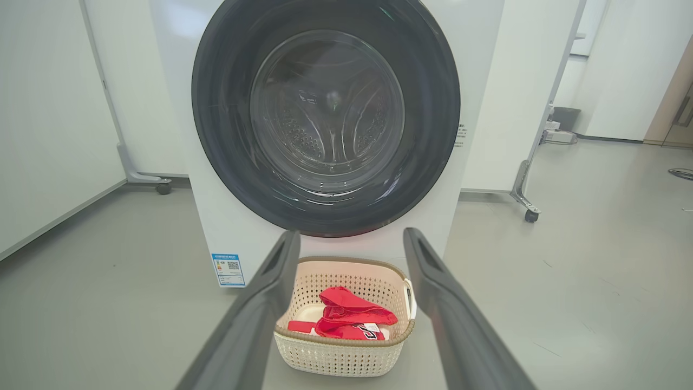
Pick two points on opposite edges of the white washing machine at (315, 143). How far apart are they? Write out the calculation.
Physical size ≈ 60.5 cm
Endpoints: (183, 143), (469, 143)
Size in the image = 469 - 183 = 286 px
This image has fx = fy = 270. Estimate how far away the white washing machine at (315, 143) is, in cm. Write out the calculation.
Distance from the camera = focal length × physical size / size in the image = 270 × 60.5 / 286 = 57.1 cm
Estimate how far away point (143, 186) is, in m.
1.111
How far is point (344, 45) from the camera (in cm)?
48.1
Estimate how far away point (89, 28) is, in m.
0.841
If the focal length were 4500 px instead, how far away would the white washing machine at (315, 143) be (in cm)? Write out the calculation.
Distance from the camera = focal length × physical size / size in the image = 4500 × 60.5 / 286 = 951.9 cm
